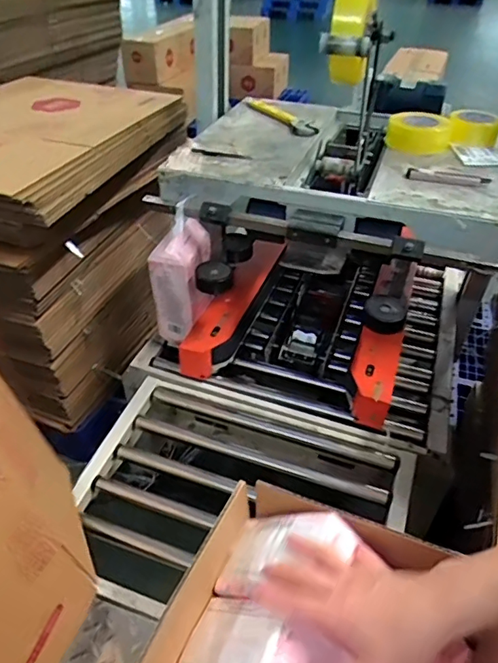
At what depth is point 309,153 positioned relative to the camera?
1077mm

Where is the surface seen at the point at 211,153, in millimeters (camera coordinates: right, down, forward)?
(-78, -373, 1052)

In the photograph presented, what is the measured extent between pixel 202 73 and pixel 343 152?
0.387 metres

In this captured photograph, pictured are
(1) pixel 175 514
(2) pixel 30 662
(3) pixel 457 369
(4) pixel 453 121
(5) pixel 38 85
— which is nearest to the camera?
(2) pixel 30 662

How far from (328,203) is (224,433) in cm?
55.6

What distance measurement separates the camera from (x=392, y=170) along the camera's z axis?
1.001 meters

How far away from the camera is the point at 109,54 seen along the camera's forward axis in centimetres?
193.5

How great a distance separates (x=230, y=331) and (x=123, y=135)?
50.4 centimetres

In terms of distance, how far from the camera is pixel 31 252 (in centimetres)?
100.3

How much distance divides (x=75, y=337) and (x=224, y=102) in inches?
27.90

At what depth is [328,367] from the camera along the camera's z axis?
1.189m

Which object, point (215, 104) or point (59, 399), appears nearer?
point (215, 104)

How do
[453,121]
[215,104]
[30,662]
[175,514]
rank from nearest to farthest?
1. [30,662]
2. [175,514]
3. [453,121]
4. [215,104]

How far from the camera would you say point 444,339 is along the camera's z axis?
125.5 cm

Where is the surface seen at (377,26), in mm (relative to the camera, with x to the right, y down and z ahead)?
(216, -515, 842)

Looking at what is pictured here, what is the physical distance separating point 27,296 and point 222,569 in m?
0.788

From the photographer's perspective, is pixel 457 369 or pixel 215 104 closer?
pixel 215 104

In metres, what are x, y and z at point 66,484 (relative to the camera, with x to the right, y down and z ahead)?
(-0.318, 0.266, 0.890)

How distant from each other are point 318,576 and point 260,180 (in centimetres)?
72.4

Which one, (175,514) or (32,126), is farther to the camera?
(32,126)

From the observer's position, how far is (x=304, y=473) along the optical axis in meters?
0.968

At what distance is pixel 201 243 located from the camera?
1044mm

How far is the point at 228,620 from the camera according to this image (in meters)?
0.477
